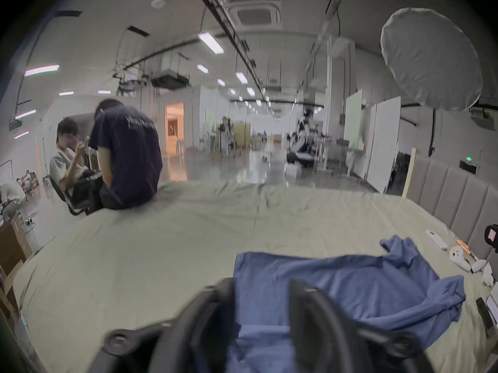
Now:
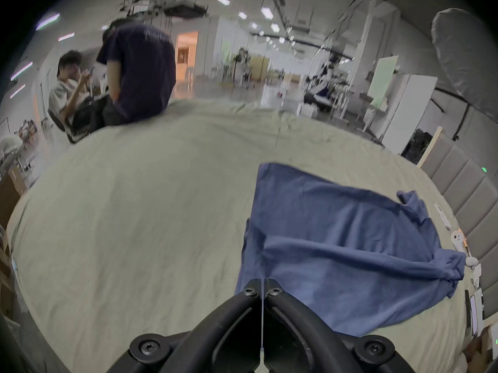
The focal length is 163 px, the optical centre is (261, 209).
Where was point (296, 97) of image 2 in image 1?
[281, 157]
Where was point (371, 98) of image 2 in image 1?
[347, 142]
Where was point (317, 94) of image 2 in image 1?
[298, 151]
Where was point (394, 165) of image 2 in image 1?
[377, 209]
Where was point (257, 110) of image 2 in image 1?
[238, 188]
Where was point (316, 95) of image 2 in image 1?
[298, 153]
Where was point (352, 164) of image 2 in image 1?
[330, 228]
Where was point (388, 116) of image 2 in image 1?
[367, 153]
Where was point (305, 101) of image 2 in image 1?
[289, 161]
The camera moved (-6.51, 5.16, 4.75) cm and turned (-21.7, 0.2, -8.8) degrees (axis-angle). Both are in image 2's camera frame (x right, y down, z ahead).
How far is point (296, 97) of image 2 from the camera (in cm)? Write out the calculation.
Match in image 1: (281, 157)
Lens distortion: too large to triangulate
Depth by eye: about 396.9 cm
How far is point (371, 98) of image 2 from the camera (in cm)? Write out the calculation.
Match in image 1: (347, 142)
Lens distortion: too large to triangulate
Depth by eye: about 248.7 cm
